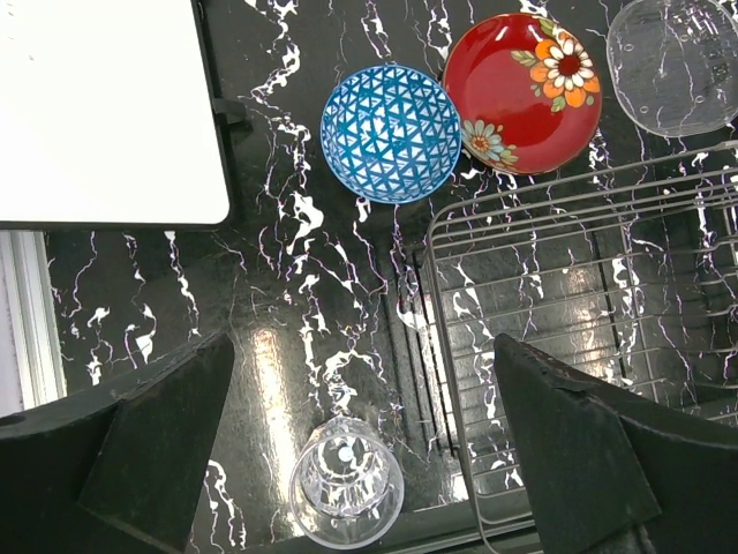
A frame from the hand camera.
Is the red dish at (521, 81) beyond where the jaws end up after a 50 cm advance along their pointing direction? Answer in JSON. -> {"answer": false}
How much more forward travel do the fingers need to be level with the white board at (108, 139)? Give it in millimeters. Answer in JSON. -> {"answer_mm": 195}
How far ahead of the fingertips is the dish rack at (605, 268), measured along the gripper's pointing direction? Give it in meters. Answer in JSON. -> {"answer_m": 0.216}
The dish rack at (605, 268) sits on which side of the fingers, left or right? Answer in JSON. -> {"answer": "right"}
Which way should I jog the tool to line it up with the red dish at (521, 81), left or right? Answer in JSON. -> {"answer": "right"}
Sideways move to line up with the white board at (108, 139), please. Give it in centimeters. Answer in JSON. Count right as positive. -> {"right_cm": -18.3}
